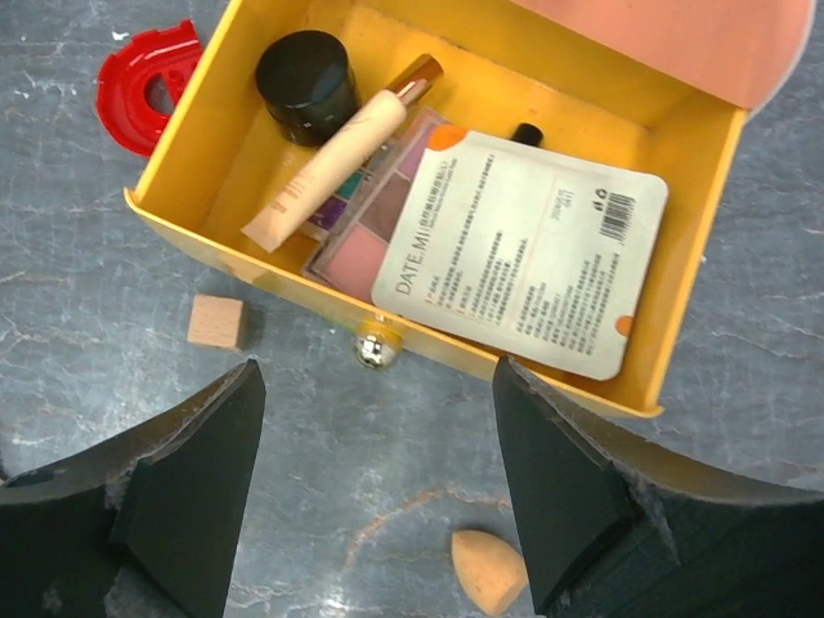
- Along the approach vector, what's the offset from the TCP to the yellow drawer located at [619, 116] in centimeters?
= 19.6
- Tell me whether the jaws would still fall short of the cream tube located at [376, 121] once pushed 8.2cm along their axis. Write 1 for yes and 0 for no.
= 1
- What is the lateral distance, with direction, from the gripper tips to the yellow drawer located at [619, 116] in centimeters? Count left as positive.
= -13.3
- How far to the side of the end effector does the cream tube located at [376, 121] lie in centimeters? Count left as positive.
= 0.2
